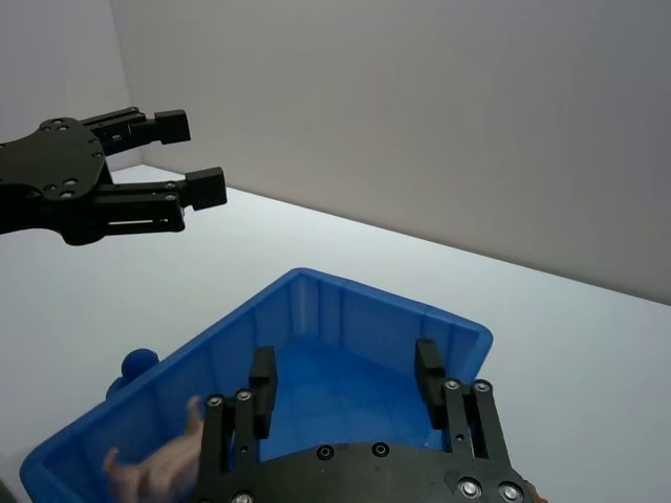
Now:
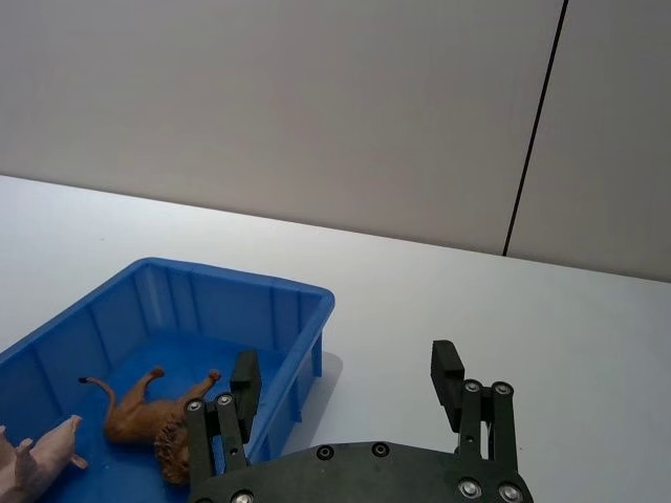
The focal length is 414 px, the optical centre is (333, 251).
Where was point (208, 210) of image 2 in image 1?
[344, 220]
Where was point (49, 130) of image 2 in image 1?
[212, 135]
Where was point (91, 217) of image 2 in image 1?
[240, 217]
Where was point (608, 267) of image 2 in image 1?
out of view
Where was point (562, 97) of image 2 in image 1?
out of view
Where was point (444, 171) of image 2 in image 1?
[613, 205]
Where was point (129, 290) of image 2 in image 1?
[284, 298]
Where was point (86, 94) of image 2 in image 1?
[248, 105]
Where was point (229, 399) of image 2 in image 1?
on the gripper
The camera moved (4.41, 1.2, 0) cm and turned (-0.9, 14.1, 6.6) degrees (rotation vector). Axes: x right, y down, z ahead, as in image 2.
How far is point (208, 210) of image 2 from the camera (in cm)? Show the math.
Same point in image 1: (344, 220)
Lens distortion: small
Corrected for the turn = (344, 220) rotated by (0.9, -14.1, -6.6) degrees = (237, 217)
Shift in x = 237 - 208 = 29 px
Pixels from centre = 237 - 333 = -96 px
Depth = (focal length × move right - pixels from centre × move ahead) / shift = (414 × 4.41 - (-96) × 0) / 29 = (1825.74 - 0) / 29 = 1825.74 / 29 = 63.0 cm
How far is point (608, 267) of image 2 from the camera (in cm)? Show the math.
Same point in image 1: out of view, so can't triangulate
Depth ≈ 49.0 cm
